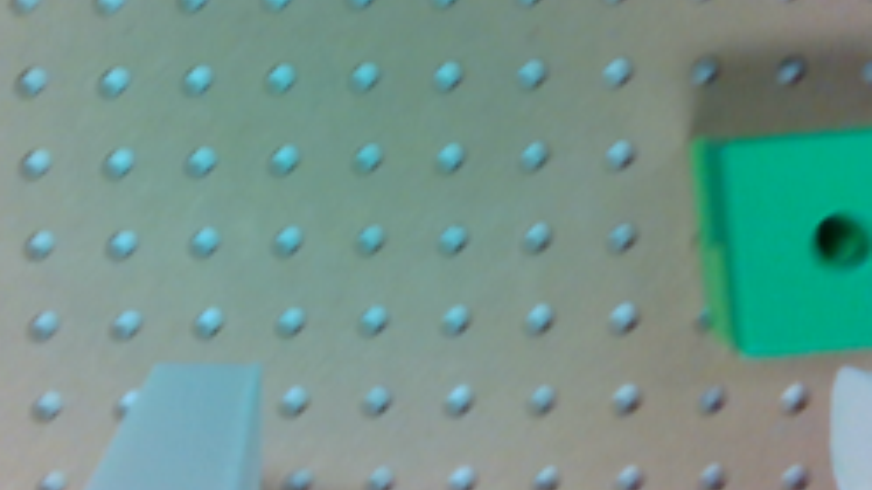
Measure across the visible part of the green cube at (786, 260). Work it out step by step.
True size ≈ 5.8 cm
Edge pixels: (780, 138), (791, 354)
Apparent size = √((791 − 780)² + (354 − 138)²) = 216 px
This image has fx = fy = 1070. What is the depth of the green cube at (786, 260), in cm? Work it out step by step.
Depth = focal length × true size / apparent size = 1070 × 5.8 / 216 = 28.7 cm
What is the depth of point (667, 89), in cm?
31.2
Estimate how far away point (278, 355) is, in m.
0.319
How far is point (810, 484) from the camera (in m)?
0.318
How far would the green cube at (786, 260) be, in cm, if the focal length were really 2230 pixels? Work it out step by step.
Depth = focal length × true size / apparent size = 2230 × 5.8 / 216 = 59.9 cm
